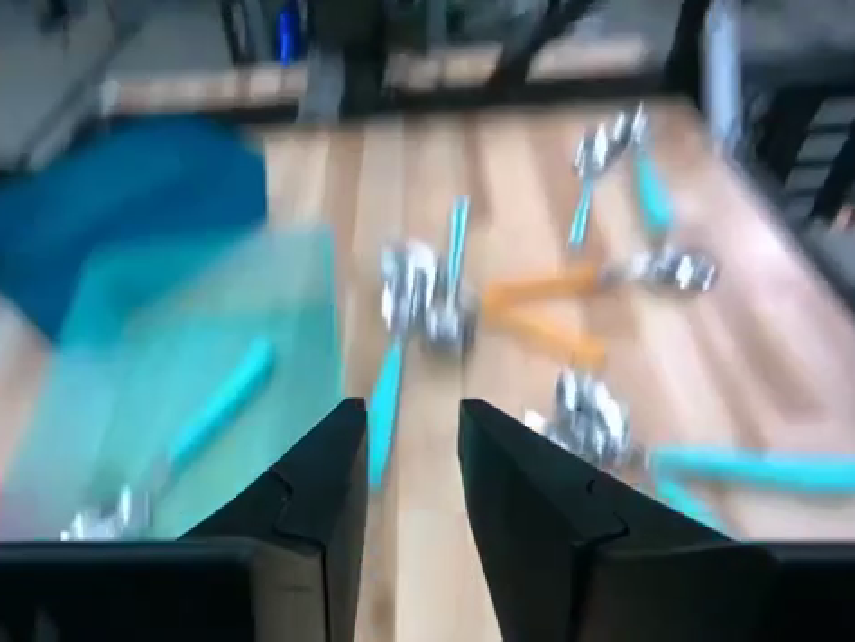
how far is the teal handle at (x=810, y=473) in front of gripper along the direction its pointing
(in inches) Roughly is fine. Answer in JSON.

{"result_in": 7}

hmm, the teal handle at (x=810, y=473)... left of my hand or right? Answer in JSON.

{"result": "right"}

